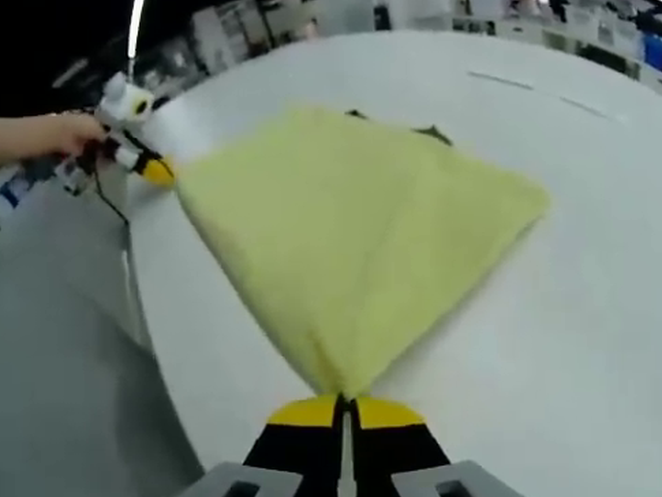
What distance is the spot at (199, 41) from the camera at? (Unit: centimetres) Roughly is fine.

About 394 centimetres

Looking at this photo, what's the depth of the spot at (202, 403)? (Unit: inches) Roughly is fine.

About 6 inches

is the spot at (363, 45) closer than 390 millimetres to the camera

No

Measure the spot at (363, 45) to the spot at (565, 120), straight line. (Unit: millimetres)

About 794 millimetres

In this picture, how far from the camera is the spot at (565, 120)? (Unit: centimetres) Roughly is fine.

About 24 centimetres

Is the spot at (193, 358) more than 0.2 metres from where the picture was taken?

No

